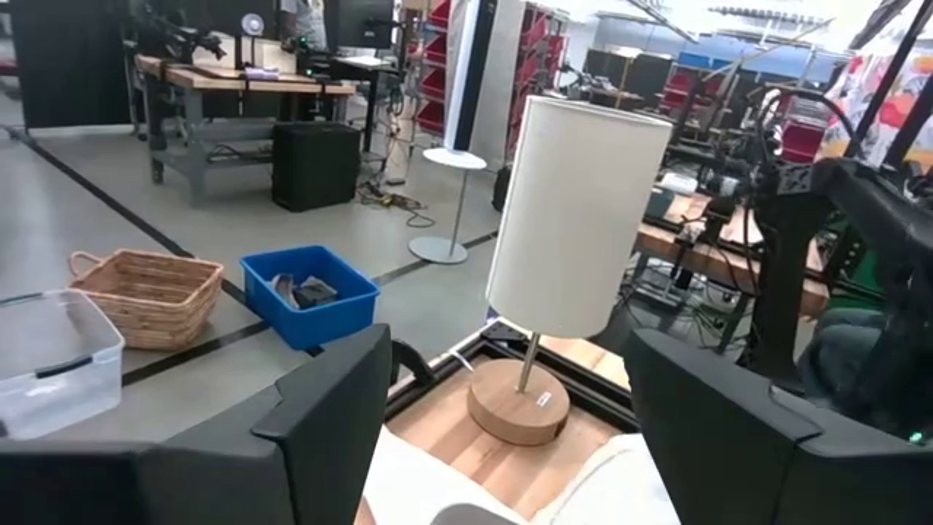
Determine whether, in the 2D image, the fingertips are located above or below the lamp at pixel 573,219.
Below

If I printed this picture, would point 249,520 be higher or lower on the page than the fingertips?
Lower

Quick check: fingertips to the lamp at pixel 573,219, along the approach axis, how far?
37.0 cm

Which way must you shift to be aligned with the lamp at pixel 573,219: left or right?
Right

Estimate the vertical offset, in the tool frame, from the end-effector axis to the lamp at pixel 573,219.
Down: 6.3 cm

